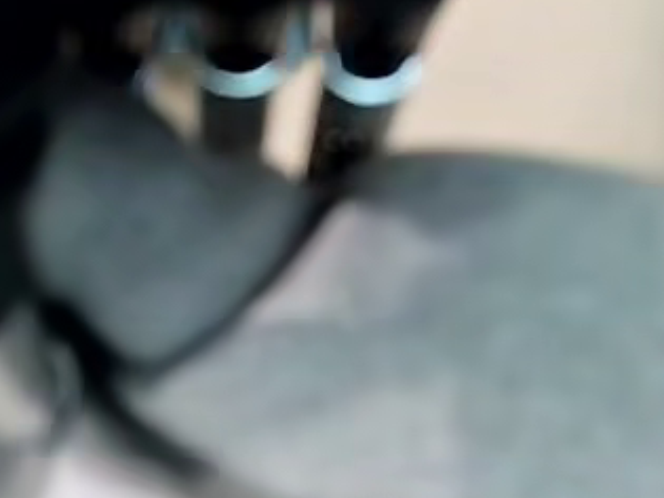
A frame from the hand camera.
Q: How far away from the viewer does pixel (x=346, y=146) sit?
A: 4.2 inches.
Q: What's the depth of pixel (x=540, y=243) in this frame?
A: 3.8 inches.
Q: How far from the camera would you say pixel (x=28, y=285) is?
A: 3.1 inches.
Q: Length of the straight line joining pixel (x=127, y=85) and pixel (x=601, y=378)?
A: 2.9 inches.
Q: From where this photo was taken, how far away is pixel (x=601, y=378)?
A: 3.6 inches.
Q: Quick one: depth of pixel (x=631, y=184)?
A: 4.0 inches.
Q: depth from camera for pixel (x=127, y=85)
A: 3.6 inches.
